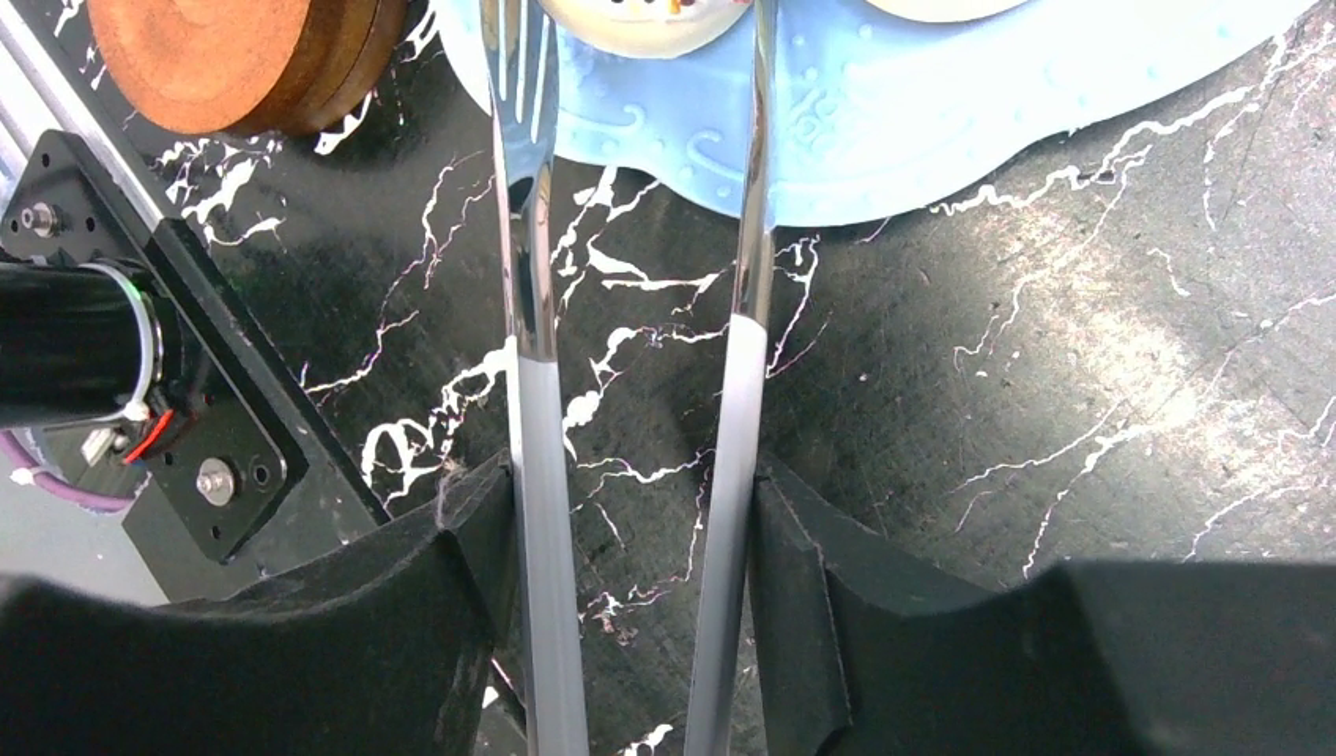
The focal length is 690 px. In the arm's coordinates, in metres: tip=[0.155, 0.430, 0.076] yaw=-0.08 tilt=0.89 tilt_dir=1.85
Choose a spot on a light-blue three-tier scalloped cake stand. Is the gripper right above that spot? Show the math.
Light-blue three-tier scalloped cake stand: pixel (1009, 95)
Where the gripper would land: (718, 434)
Offset right in the image ≈ 0.075 m
Offset up in the image ≈ 0.082 m
Image right, in the arm's axes = (cos(yaw), sin(yaw)) = (cos(-0.08), sin(-0.08)) = (0.997, -0.080)
Image up, in the arm's axes = (-sin(yaw), cos(yaw)) = (0.080, 0.997)
Move = offset right · image right + offset up · image up = 0.075 · (0.997, -0.080) + 0.082 · (0.080, 0.997) = (0.081, 0.076) m
Target = tip + move = (0.155, 0.430) + (0.081, 0.076) = (0.236, 0.506) m
Distance to move = √(0.081² + 0.076²) = 0.111 m
Lined up (within 0.02 m)? 0.111 ≥ 0.02, so no
